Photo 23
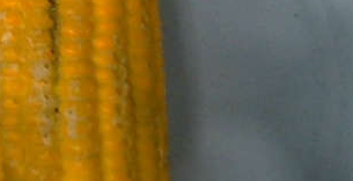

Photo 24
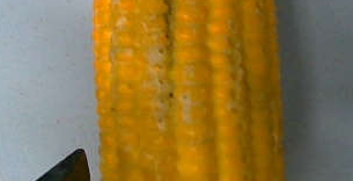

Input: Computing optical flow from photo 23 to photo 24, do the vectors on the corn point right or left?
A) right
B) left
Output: A) right
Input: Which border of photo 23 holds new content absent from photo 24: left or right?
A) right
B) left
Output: A) right
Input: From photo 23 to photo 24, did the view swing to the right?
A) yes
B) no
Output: B) no
